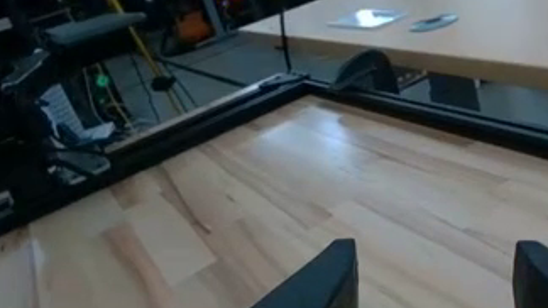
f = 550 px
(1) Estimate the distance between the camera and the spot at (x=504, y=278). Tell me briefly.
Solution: 12.1 inches.
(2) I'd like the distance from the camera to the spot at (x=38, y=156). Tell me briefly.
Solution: Close to 27.7 inches.
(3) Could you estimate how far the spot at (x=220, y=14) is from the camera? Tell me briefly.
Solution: 186.0 inches.
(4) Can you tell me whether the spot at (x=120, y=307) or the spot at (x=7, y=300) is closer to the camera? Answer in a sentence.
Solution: The spot at (x=120, y=307) is closer.
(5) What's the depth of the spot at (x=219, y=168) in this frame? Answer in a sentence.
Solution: Its depth is about 25.0 inches.
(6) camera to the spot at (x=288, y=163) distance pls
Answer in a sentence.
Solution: I'd estimate 23.1 inches.
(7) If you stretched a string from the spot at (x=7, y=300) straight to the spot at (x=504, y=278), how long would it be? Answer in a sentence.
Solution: I'd say 16.2 inches.
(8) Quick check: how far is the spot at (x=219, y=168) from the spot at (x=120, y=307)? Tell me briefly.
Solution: About 9.1 inches apart.
